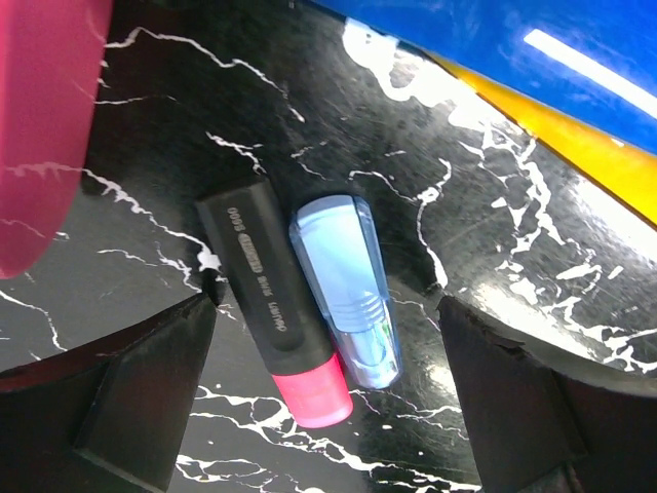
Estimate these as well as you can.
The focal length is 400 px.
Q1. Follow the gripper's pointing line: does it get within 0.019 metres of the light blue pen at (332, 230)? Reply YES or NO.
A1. NO.

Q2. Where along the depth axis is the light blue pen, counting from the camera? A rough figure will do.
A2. 0.12 metres.

